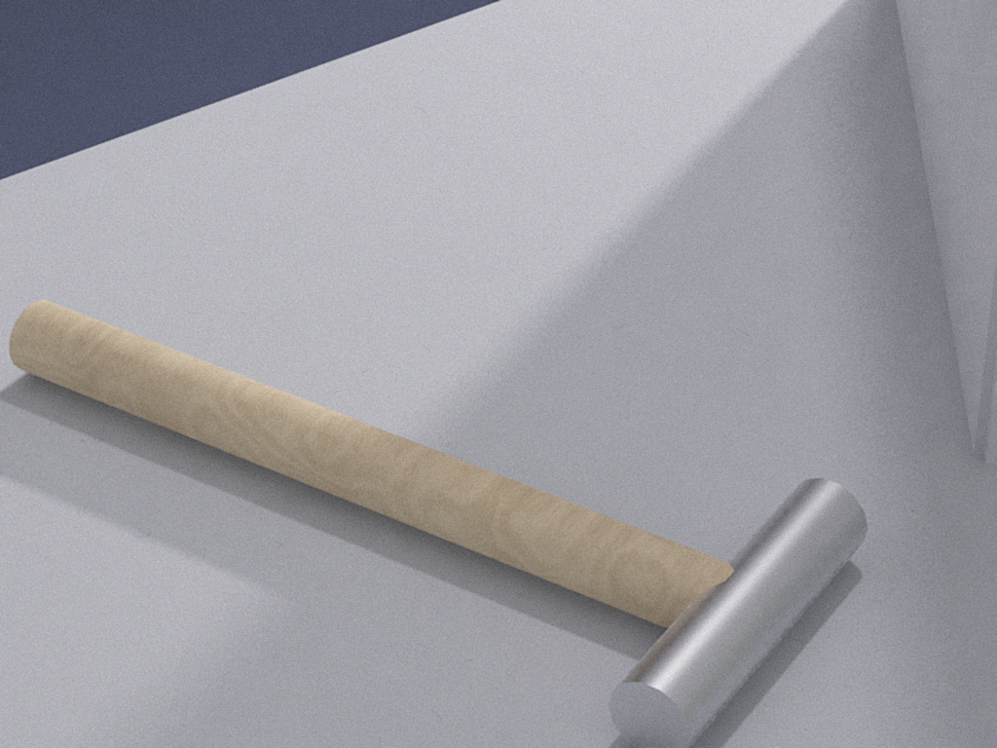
The range from the camera to point column 758, row 607 is 81cm.
Between point column 833, row 159 and the hammer at pixel column 491, row 516, the distance is 28cm.
Checking the hammer at pixel column 491, row 516 against point column 773, row 18, the farther from the camera turns out to be point column 773, row 18.
